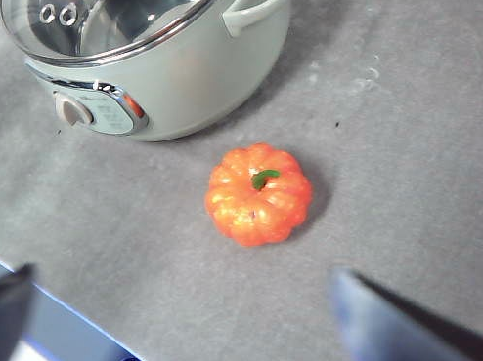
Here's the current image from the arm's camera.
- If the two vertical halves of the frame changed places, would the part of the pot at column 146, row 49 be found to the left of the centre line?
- no
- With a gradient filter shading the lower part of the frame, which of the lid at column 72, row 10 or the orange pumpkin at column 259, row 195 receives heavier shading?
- the orange pumpkin
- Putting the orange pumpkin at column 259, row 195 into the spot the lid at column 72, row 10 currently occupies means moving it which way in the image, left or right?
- left
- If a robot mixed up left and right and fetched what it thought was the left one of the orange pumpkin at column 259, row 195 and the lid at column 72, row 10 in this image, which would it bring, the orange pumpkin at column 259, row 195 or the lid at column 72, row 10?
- the orange pumpkin
